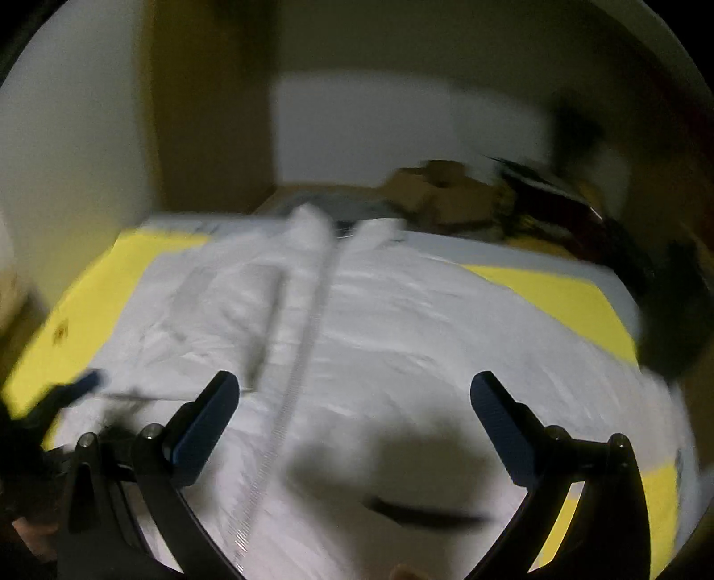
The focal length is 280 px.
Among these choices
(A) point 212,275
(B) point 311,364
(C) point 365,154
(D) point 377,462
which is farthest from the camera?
(C) point 365,154

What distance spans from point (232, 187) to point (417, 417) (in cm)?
128.1

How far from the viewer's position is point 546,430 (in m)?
0.064

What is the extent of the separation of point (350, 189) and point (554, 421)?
173.8cm

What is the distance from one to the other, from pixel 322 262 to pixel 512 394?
0.989 feet

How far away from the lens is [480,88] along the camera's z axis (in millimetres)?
1215

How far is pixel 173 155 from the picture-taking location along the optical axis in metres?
0.653

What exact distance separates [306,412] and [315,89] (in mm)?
1805

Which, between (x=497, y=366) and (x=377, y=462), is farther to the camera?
(x=497, y=366)

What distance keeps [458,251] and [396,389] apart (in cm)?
32.2

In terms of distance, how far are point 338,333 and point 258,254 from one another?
0.185m

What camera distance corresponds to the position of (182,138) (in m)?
0.670

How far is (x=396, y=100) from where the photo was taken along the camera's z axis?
1.364 meters

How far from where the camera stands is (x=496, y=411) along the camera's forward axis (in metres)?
0.084

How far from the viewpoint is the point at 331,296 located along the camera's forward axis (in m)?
0.350

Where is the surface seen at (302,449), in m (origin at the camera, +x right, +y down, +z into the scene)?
(-0.050, 0.130, 0.208)

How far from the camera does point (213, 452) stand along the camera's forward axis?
7.37 inches

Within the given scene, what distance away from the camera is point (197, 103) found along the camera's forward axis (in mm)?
668

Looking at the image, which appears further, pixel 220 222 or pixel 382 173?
pixel 382 173

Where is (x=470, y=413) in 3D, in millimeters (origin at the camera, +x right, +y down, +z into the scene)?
(108, 113, 237)

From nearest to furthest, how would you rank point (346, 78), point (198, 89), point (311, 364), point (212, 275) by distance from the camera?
point (311, 364) < point (212, 275) < point (198, 89) < point (346, 78)

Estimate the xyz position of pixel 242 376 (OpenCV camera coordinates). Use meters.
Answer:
(-0.117, 0.078, 0.248)
